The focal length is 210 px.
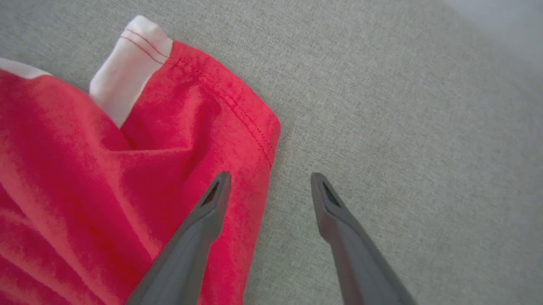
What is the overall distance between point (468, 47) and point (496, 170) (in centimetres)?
11.5

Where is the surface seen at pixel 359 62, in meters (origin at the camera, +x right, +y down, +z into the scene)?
(0.067, -0.067, 0.158)

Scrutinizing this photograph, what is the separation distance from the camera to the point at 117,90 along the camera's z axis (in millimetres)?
114

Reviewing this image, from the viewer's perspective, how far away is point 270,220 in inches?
5.32

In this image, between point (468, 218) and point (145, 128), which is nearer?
point (145, 128)

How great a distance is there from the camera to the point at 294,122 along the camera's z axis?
14.3 cm

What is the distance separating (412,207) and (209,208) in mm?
146

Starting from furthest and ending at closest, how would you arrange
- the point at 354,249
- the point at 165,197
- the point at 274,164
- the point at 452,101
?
the point at 452,101
the point at 274,164
the point at 165,197
the point at 354,249

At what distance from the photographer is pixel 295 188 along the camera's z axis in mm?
139

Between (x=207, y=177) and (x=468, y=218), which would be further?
(x=468, y=218)

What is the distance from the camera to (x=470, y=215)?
0.16 metres

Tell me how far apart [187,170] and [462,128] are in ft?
0.70

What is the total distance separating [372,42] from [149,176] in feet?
0.60

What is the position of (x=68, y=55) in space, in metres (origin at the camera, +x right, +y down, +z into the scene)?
(-0.127, -0.060, 0.126)

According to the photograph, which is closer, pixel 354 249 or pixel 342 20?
pixel 354 249

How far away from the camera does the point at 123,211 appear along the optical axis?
107mm

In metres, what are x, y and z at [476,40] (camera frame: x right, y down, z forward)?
(0.198, -0.107, 0.191)

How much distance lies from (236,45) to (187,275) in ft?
0.45

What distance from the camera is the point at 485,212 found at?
6.38 inches

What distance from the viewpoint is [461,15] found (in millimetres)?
193

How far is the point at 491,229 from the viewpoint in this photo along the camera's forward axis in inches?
6.37

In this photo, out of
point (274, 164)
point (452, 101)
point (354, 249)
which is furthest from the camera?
point (452, 101)

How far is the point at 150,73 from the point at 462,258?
0.25 m
